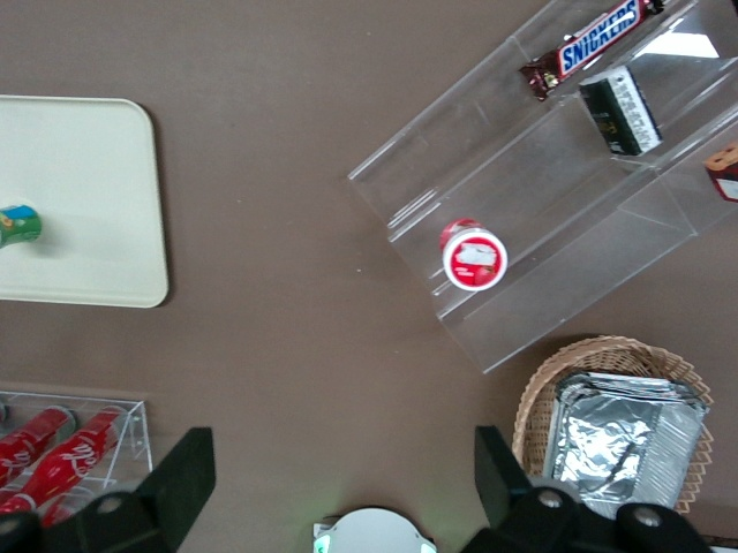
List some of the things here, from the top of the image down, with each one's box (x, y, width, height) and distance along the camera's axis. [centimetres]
- clear acrylic display rack: [349, 0, 389, 371], 50.6 cm
- Snickers candy bar: [520, 0, 143, 100], 46.0 cm
- black small box: [580, 67, 82, 89], 37.1 cm
- white tray: [0, 96, 168, 212], 56.1 cm
- green can: [0, 205, 42, 43], 55.5 cm
- red and white container: [440, 219, 69, 72], 38.6 cm
- round wicker basket: [512, 336, 201, 178], 55.9 cm
- silver foil package: [544, 373, 163, 145], 55.1 cm
- clear acrylic display rack: [0, 392, 152, 105], 68.1 cm
- red bottle: [0, 406, 127, 108], 53.6 cm
- red bottle: [0, 406, 76, 81], 57.1 cm

